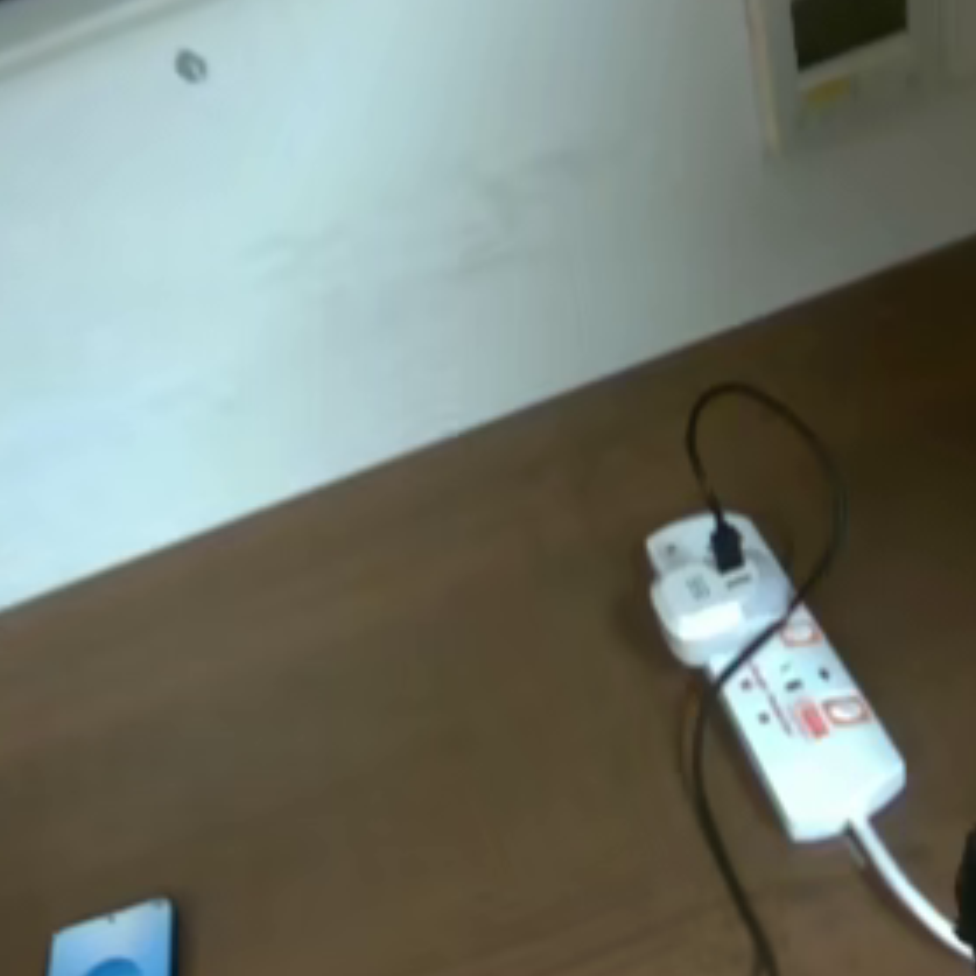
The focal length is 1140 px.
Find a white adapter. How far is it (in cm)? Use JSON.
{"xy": [820, 746], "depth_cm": 56.2}
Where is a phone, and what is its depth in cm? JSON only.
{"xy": [113, 953], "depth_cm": 60.7}
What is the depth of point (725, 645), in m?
0.61
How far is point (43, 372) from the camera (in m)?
0.75
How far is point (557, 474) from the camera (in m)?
0.80
